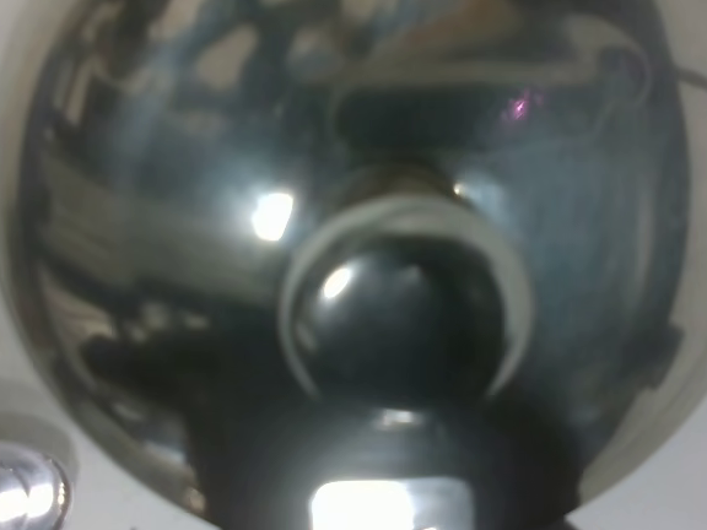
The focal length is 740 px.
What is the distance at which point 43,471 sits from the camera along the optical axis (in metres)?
0.24

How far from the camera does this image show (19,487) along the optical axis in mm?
235

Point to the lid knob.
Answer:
[397,313]

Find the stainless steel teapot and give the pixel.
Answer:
[201,147]

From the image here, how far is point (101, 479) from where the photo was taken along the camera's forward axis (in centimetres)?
26.4

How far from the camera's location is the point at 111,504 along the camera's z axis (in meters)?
0.28

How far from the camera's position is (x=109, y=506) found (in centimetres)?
27.6

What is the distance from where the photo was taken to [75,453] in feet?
0.81

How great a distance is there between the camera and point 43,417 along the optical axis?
23.0 centimetres

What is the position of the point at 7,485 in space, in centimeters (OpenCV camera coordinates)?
(-10.7, 6.8, 23.1)

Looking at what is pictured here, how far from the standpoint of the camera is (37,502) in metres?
0.24
